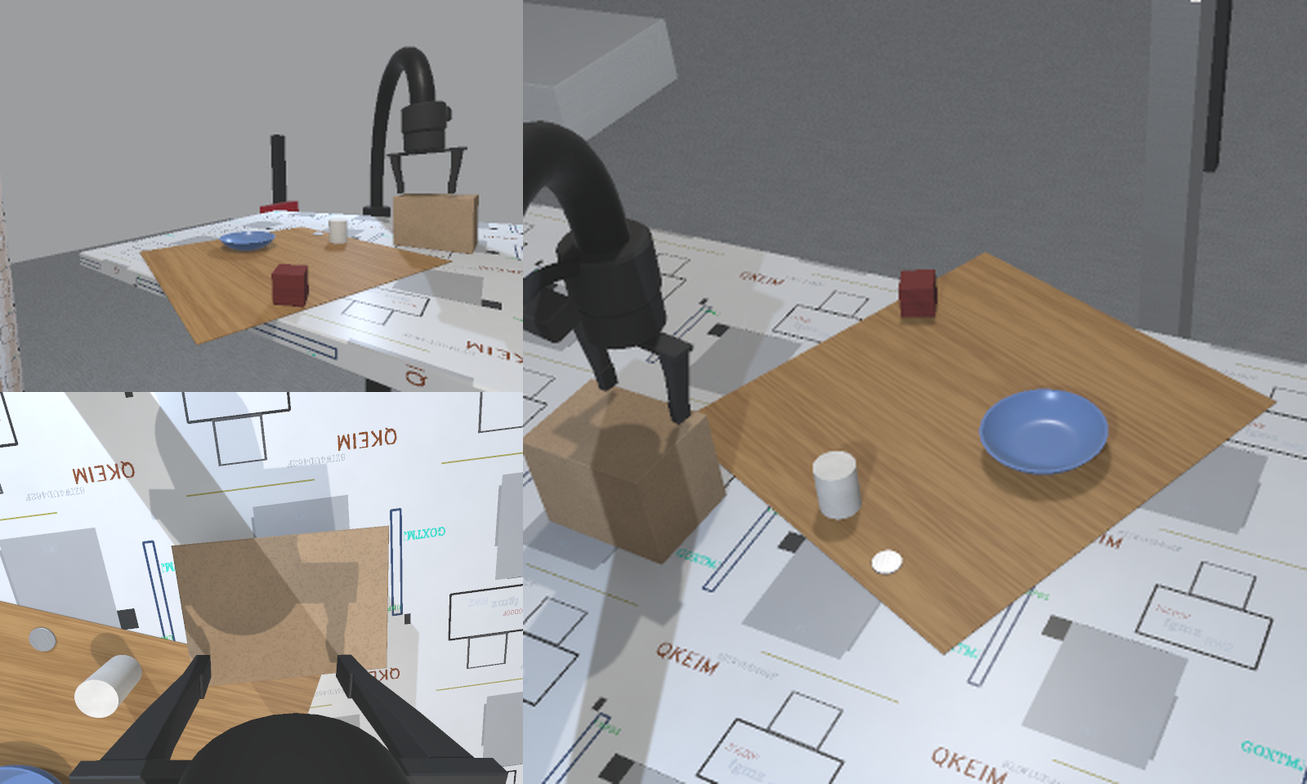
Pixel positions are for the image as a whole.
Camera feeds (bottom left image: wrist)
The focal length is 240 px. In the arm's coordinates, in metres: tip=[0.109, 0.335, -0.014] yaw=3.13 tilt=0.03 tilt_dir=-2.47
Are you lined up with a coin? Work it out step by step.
Coin: at (42, 639)
Where the gripper would land: (273, 659)
Offset right in the image ≈ -0.230 m
Offset up in the image ≈ -0.024 m, after correcting for the viewing angle (in raw pixels, the point is above the landing spot)
Image right, in the arm's axes = (cos(yaw), sin(yaw)) = (cos(3.13), sin(3.13)) = (-1.000, 0.012)
Image up, in the arm's axes = (-sin(yaw), cos(yaw)) = (-0.012, -1.000)
Move = offset right × image right + offset up × image up = -0.230 × (-1.000, 0.012) + (-0.024) × (-0.012, -1.000) = (0.230, 0.021) m
New position = tip + move = (0.109, 0.335) + (0.230, 0.021) = (0.339, 0.356) m
Distance to move = √(0.230² + 0.021²) = 0.231 m
Lined up (within 0.02 m)? 0.231 ≥ 0.02, so no
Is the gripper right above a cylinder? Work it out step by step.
Cylinder: at (108, 686)
Where the gripper would land: (273, 659)
Offset right in the image ≈ -0.141 m
Offset up in the image ≈ -0.050 m
Image right, in the arm's axes = (cos(yaw), sin(yaw)) = (cos(3.13), sin(3.13)) = (-1.000, 0.012)
Image up, in the arm's axes = (-sin(yaw), cos(yaw)) = (-0.012, -1.000)
Move = offset right × image right + offset up × image up = -0.141 × (-1.000, 0.012) + (-0.050) × (-0.012, -1.000) = (0.142, 0.048) m
New position = tip + move = (0.109, 0.335) + (0.142, 0.048) = (0.251, 0.383) m
Distance to move = √(0.142² + 0.048²) = 0.150 m
Lined up (within 0.02 m)? 0.150 ≥ 0.02, so no
